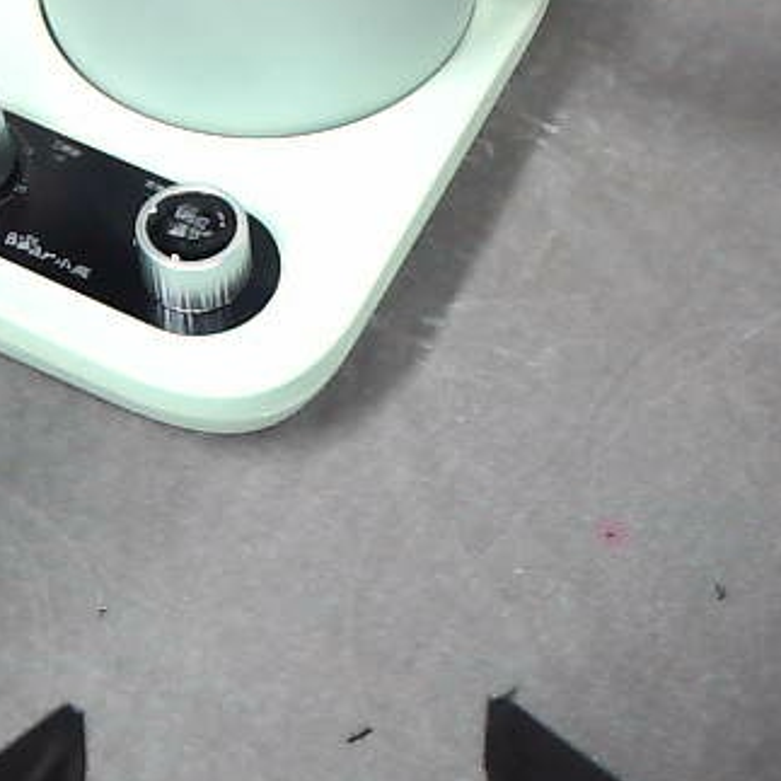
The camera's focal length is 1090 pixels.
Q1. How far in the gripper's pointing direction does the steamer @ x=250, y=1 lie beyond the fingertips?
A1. 23.4 cm

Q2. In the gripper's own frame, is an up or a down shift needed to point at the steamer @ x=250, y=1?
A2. up

